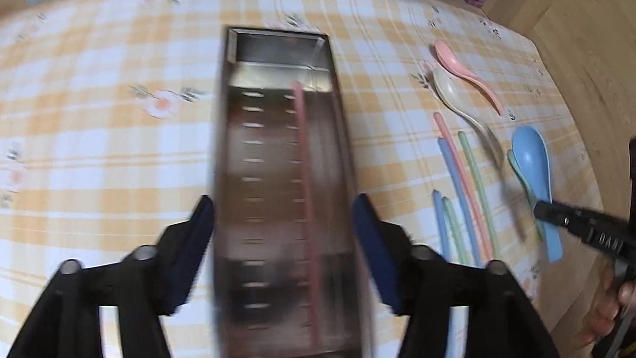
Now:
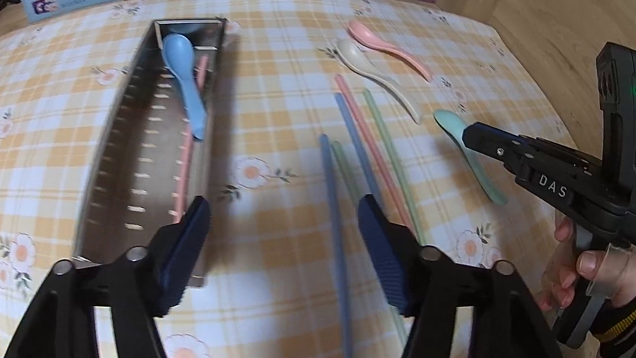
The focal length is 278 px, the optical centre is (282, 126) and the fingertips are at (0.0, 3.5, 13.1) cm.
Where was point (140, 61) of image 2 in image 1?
[222, 87]
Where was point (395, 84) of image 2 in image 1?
[481, 123]
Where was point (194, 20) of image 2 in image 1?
[275, 26]
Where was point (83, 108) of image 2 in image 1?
[135, 156]
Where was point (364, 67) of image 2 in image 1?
[456, 102]
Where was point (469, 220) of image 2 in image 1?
[527, 260]
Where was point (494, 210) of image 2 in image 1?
[544, 249]
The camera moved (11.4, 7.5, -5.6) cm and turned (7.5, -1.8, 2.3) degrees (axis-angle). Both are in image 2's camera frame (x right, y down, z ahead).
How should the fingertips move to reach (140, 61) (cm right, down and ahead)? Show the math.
In image 1: (222, 87)
Lens distortion: too large to triangulate
Depth by eye ≈ 26.0 cm
Right of the camera ≈ -15.0 cm
Down from the camera ≈ -7.0 cm
Offset = (right, down, depth) - fingertips = (-15.0, -7.0, 26.0) - (0.0, 3.5, 13.1) = (-15.0, -10.5, 12.9) cm
Between the fingers? no
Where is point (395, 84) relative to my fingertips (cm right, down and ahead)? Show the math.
In image 1: (481, 123)
Lens distortion: too large to triangulate
Depth by eye ≈ 31.4 cm
Right of the camera ≈ 13.7 cm
Down from the camera ≈ -5.1 cm
Offset = (right, down, depth) - fingertips = (13.7, -5.1, 31.4) - (0.0, 3.5, 13.1) = (13.7, -8.6, 18.3) cm
Between the fingers? no
